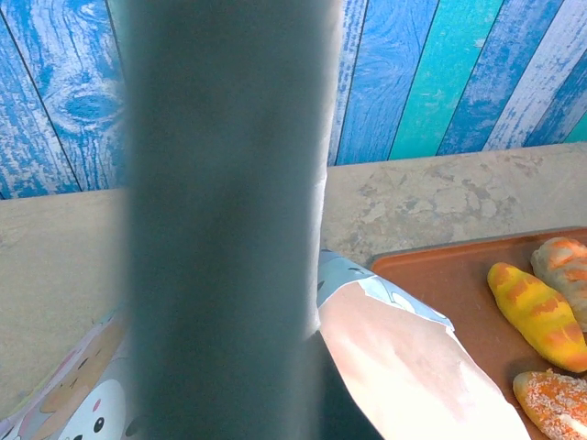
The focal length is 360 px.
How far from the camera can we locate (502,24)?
1.574 feet

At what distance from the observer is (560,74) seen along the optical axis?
568 mm

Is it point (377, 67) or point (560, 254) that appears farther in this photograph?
point (377, 67)

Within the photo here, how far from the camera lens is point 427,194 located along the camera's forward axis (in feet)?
1.77

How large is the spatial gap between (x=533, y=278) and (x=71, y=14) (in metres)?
0.56

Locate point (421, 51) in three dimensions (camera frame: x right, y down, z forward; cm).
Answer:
(17.1, -22.8, 48.1)

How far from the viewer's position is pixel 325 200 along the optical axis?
1.673 feet

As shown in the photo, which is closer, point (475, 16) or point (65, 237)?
point (65, 237)

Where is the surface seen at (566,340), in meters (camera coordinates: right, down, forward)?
(0.271, 0.120, 0.354)

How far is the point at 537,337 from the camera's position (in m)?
0.37

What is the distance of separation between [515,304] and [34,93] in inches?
22.87

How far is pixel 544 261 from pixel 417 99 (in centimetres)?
28.0

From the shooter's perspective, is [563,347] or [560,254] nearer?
[563,347]

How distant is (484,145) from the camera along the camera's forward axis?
0.64 meters

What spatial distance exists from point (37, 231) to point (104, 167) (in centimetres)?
11.4

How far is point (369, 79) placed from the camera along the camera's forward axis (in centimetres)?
49.0

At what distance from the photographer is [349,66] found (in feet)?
1.54

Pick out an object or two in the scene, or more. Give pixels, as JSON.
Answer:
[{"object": "paper bag", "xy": [404, 367]}]
